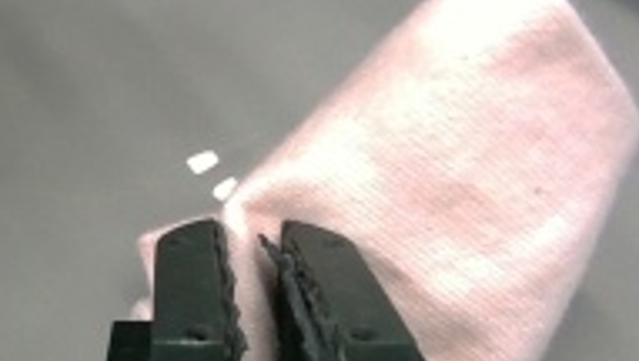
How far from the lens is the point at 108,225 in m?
0.15

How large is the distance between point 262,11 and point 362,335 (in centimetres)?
13.0

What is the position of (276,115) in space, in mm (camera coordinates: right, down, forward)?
(-11, -15, 168)

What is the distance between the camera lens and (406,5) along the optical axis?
18.8cm

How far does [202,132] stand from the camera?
166 millimetres

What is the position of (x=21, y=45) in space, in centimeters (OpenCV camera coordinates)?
(-8.0, -3.7, 18.8)

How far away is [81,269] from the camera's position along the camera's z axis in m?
0.15

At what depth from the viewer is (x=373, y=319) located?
3.03 inches

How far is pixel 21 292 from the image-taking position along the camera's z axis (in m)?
0.14

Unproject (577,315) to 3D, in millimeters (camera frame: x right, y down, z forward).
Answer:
(45, 24, 137)

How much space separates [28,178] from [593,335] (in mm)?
120

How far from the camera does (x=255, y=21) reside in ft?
0.61

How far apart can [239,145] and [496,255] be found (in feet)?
0.27

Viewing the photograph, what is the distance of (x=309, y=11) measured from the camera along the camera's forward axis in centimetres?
18.8

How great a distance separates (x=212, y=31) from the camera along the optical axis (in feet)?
0.61
